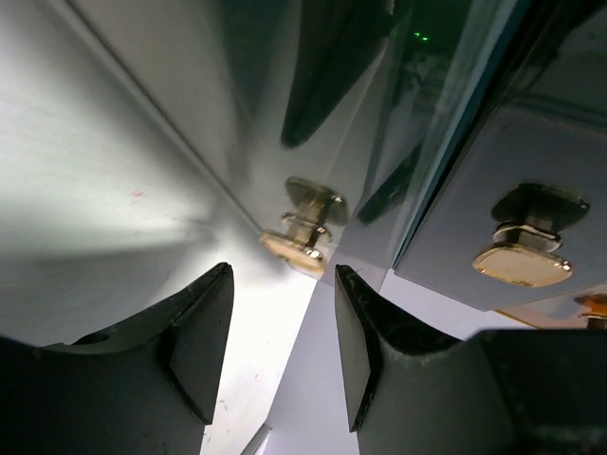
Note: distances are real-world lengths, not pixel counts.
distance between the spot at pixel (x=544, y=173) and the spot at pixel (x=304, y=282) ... 34 cm
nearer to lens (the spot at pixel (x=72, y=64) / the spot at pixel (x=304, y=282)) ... the spot at pixel (x=72, y=64)
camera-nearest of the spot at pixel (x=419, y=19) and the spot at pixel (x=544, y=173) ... the spot at pixel (x=419, y=19)
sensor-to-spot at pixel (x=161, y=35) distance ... 10 cm
